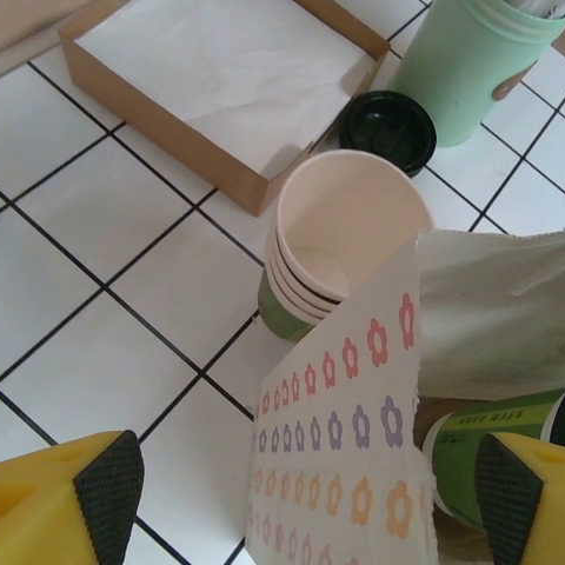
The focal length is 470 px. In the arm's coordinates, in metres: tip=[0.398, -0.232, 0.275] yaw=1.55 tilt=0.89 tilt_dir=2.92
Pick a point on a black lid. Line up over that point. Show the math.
Black lid: pixel (384, 124)
Where the gripper would land: (216, 474)
Error right in the picture ≈ 0.133 m
Error up in the picture ≈ 0.316 m
Picture right, in the arm's axes = (cos(yaw), sin(yaw)) = (cos(1.55), sin(1.55)) = (0.021, 1.000)
Picture up, in the arm's axes = (-sin(yaw), cos(yaw)) = (-1.000, 0.021)
Move = error right × picture right + error up × picture up = 0.133 × (0.021, 1.000) + 0.316 × (-1.000, 0.021) = (-0.313, 0.140) m
Target = tip + move = (0.398, -0.232) + (-0.313, 0.140) = (0.085, -0.092) m
Length of the move = √((-0.313)² + 0.140²) = 0.343 m
Lined up to begin with (within 0.02 m)? 0.343 ≥ 0.02, so no
